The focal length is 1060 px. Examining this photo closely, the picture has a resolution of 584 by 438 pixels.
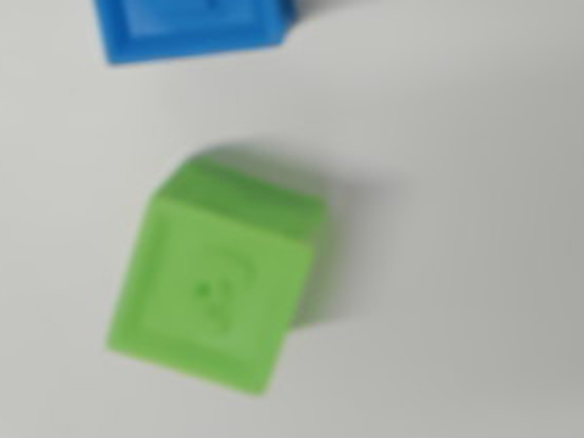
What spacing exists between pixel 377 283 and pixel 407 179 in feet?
0.137

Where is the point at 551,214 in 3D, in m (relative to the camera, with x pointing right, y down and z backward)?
(0.095, -0.001, -0.381)

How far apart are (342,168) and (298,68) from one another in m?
0.040

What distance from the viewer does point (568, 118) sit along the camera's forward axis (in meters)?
0.370

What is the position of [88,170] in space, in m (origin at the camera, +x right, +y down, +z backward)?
(-0.073, -0.018, -0.398)

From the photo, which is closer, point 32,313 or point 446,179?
point 446,179

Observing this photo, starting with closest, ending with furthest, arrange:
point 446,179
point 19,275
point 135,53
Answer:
point 135,53, point 446,179, point 19,275

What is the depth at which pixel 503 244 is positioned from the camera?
38.6cm

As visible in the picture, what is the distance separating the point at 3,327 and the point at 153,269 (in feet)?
0.319

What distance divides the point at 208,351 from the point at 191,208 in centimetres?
4.8

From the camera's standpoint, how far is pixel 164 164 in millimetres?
394

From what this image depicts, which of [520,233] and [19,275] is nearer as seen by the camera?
[520,233]

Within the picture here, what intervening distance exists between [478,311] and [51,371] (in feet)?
0.535

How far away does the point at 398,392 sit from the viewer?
40.8cm

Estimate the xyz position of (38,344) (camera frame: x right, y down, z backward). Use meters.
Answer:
(-0.094, 0.047, -0.419)

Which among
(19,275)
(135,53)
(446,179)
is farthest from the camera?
(19,275)

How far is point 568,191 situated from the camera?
378 mm

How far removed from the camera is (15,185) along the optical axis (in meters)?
0.403

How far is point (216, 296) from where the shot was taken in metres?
0.350

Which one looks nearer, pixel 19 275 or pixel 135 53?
pixel 135 53

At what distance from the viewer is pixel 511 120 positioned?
1.224 ft

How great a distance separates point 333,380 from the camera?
409 millimetres

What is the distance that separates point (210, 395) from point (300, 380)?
0.035 meters
